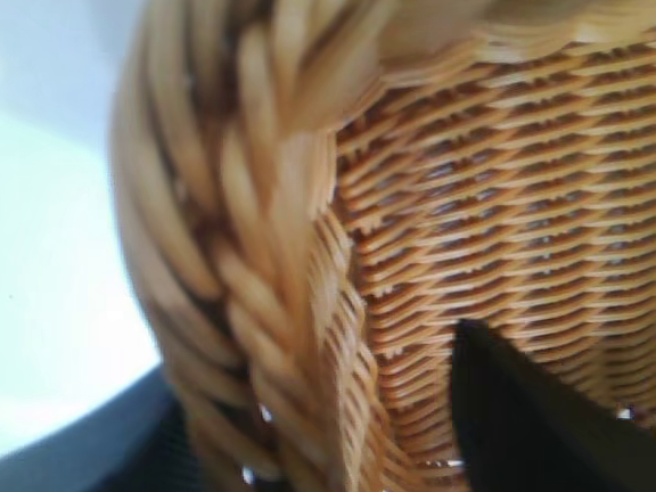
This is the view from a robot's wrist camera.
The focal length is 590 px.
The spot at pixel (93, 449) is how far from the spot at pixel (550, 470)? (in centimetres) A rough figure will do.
about 6 cm

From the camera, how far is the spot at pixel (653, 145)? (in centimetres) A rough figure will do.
about 15 cm

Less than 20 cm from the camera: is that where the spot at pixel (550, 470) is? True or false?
true

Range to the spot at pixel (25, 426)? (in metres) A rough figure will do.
about 0.18 m

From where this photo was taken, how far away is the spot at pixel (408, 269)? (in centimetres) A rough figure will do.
about 15 cm

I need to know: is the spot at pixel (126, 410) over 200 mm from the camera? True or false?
false

